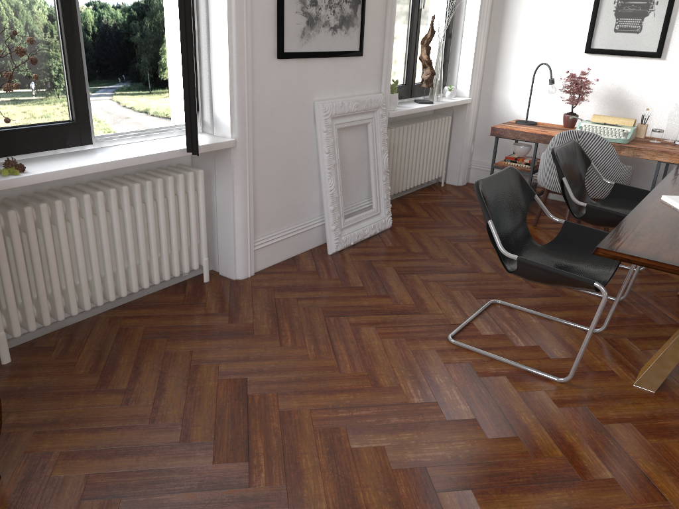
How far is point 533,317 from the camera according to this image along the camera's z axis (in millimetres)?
3466

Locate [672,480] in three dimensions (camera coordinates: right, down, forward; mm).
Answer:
(1272, 817, 2248)

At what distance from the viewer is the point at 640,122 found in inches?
208

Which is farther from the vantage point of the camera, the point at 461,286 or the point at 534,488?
the point at 461,286

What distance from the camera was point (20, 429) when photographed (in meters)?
2.36

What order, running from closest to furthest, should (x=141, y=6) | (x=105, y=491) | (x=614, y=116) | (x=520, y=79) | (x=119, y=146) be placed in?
(x=105, y=491), (x=119, y=146), (x=614, y=116), (x=520, y=79), (x=141, y=6)

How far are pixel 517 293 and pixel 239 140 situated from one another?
78.1 inches

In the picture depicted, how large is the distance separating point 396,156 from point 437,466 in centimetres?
351

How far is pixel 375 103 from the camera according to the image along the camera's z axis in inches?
174

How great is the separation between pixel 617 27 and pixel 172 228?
4267mm

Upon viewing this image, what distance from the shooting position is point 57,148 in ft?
9.37

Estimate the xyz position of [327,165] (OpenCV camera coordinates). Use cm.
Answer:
(-8, -70, 405)

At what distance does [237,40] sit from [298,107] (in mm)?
695

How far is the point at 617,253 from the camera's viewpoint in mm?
2385

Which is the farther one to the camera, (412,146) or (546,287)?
(412,146)

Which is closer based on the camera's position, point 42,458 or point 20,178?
point 42,458

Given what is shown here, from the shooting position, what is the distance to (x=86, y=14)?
5918 millimetres

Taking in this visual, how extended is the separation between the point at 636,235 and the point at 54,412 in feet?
8.57

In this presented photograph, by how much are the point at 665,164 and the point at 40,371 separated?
204 inches

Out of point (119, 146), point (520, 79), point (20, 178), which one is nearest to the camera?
point (20, 178)

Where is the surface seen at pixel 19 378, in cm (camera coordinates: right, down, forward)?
(-146, 51, 268)

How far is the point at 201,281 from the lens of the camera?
373cm

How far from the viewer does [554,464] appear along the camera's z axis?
7.55 feet
